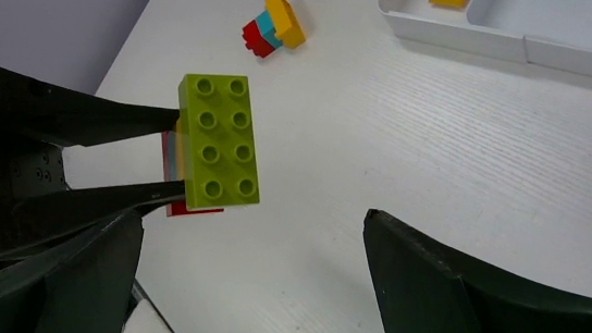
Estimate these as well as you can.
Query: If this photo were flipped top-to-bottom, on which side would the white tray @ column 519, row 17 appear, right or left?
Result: right
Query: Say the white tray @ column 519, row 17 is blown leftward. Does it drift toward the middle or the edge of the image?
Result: the middle
